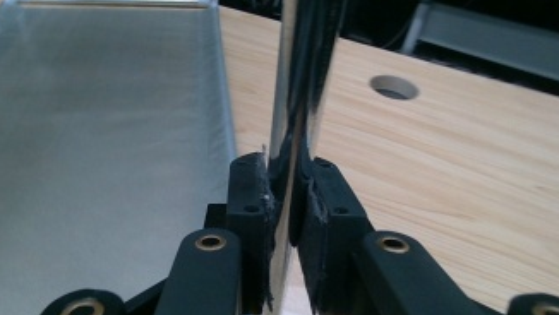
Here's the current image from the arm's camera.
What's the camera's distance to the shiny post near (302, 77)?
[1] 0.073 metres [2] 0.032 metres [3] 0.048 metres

1

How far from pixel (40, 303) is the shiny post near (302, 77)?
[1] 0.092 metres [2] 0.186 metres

2

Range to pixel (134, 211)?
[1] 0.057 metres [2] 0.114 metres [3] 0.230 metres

3

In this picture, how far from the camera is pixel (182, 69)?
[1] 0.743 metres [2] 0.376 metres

2

